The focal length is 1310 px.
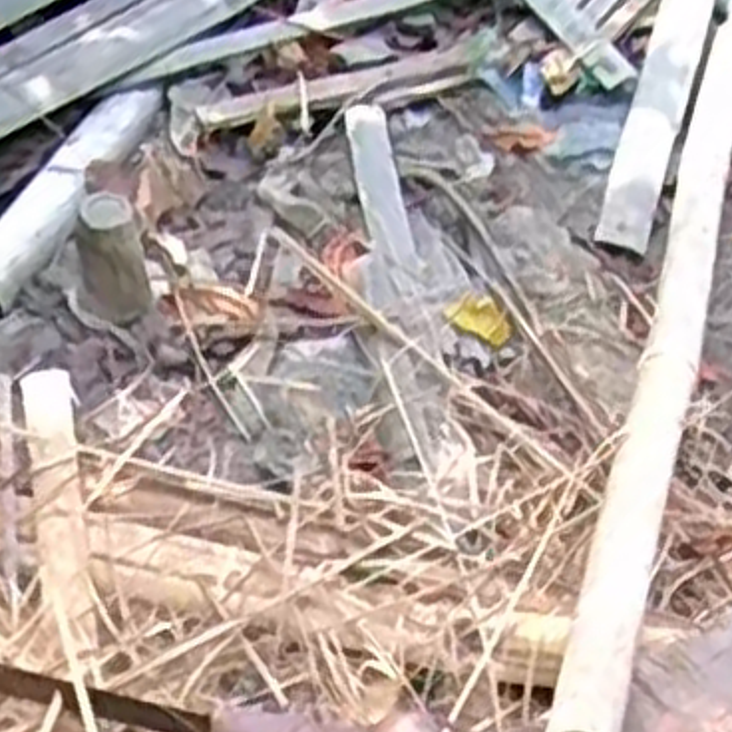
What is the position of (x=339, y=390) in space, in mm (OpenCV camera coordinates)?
(-19, 18, 954)

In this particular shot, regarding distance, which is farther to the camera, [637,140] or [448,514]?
[637,140]

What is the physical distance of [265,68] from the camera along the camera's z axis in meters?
1.233

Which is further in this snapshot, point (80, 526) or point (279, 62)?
point (279, 62)

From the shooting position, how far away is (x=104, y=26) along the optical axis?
1201mm

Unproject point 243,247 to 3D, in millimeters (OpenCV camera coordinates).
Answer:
(-98, -94, 1079)

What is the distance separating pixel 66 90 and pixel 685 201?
51.8 centimetres

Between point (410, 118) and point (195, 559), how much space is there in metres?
0.497

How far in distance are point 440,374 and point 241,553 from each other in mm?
209

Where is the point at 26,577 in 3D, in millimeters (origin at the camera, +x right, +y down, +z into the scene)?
(-209, 131, 825)

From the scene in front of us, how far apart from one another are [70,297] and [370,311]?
0.230m

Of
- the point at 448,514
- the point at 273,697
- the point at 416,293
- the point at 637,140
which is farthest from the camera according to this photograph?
the point at 637,140

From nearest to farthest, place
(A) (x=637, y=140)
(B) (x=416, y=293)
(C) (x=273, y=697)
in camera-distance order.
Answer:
(C) (x=273, y=697)
(B) (x=416, y=293)
(A) (x=637, y=140)

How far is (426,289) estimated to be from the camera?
101.2cm

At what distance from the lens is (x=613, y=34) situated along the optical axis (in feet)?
4.107

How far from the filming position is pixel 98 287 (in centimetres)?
101.3

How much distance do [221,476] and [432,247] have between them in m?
0.275

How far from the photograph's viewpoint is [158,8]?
1.229 meters

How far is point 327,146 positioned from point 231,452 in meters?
0.351

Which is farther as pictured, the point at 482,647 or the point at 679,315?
the point at 679,315

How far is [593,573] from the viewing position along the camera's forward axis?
2.320ft

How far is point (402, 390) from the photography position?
0.942 meters

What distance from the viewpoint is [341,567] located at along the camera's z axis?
84.0 cm
